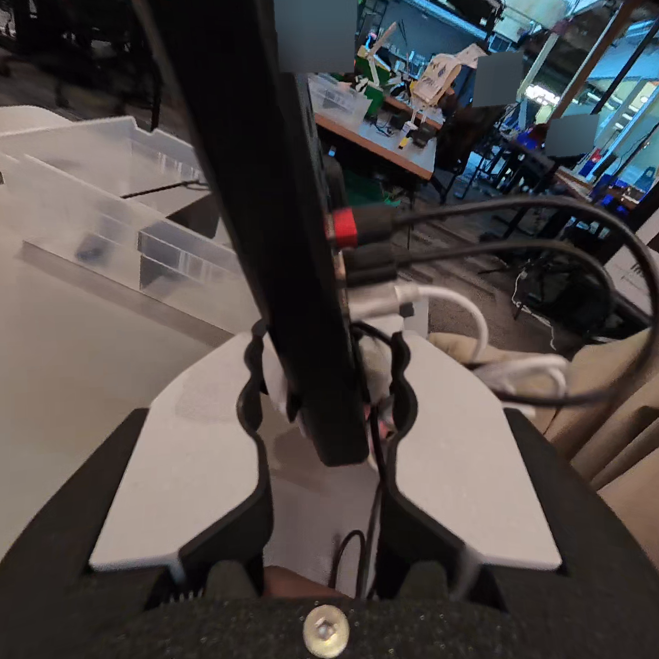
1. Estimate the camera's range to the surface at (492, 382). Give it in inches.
5.8in
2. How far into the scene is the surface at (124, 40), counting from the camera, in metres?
2.657m
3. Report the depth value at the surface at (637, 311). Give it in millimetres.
555mm
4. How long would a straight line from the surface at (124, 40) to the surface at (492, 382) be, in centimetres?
339.9cm
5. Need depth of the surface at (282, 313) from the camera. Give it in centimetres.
11.2cm
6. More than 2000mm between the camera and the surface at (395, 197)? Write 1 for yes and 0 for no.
1
